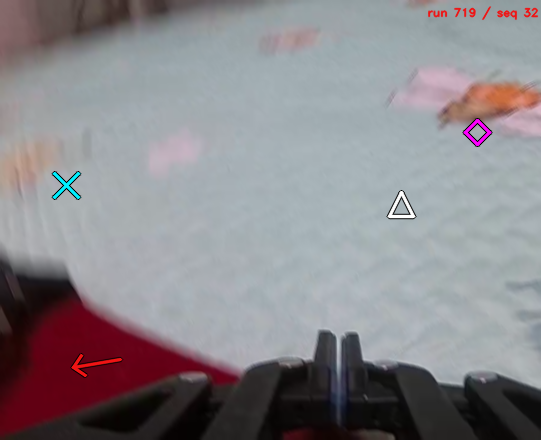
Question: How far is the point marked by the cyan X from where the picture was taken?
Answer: Around 368 mm

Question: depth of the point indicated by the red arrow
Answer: Around 176 mm

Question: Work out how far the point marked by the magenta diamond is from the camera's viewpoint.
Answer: Around 299 mm

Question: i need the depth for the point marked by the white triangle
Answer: Around 245 mm

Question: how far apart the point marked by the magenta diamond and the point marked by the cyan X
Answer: Around 341 mm

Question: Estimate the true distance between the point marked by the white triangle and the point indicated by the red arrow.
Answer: Around 191 mm

